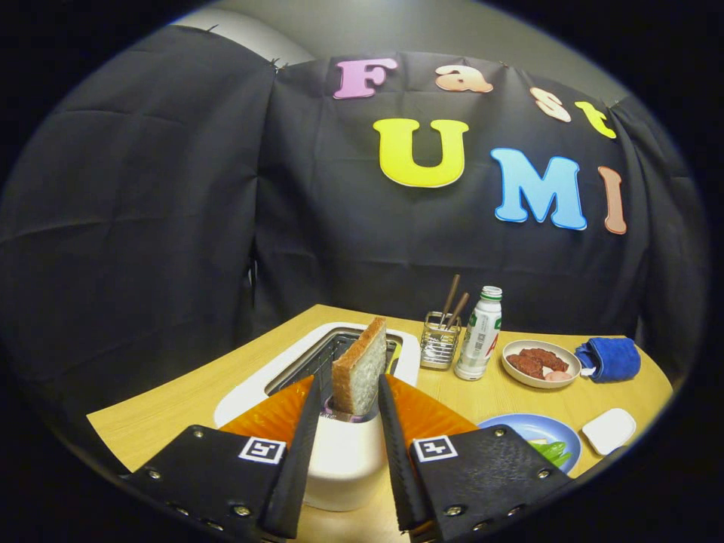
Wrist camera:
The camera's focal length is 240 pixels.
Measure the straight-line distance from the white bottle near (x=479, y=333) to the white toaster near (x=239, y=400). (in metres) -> It comes to 0.373 metres.
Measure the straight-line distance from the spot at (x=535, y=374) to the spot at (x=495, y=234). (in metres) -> It comes to 0.488 metres.
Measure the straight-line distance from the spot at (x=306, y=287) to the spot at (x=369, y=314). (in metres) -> It comes to 0.241 metres.
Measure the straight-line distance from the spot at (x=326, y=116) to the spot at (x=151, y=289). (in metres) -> It comes to 0.872 metres.
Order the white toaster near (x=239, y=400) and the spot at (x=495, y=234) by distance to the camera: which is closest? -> The closer one is the white toaster near (x=239, y=400).
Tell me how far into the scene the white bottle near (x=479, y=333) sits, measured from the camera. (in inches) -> 14.5 inches, roughly.
